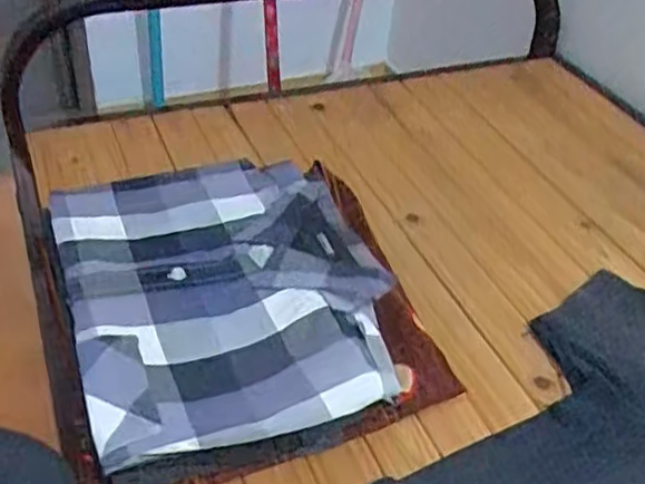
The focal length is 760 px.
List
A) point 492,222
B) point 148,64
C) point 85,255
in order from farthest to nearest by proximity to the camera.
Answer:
point 148,64 → point 492,222 → point 85,255

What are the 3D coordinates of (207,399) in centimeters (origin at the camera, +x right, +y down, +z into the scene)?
(-8.2, 11.3, 54.9)

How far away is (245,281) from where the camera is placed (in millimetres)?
645

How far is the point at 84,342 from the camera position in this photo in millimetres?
565

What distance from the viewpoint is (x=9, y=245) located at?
4.417ft

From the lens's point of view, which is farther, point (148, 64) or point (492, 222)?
point (148, 64)

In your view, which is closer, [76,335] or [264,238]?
[76,335]

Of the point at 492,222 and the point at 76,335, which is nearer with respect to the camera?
the point at 76,335

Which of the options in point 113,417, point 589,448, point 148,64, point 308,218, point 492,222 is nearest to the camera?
point 113,417

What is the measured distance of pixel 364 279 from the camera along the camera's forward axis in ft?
2.088

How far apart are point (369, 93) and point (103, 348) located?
1.995 ft

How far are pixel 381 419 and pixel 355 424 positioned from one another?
0.025m

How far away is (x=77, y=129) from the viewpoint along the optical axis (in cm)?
89.4

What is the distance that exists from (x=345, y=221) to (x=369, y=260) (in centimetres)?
7.9

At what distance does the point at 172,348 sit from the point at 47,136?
43.4 centimetres

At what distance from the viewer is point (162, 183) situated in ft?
2.499

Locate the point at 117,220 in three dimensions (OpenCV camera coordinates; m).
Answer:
(-0.190, -0.020, 0.707)

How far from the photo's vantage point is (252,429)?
1.709 ft

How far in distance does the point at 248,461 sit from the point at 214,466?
2.5cm

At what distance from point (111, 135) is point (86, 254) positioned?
0.301 meters

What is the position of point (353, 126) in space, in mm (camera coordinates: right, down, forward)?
(44, -164, 1073)

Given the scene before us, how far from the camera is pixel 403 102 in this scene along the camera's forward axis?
1.042 metres

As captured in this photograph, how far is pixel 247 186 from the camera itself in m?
0.765
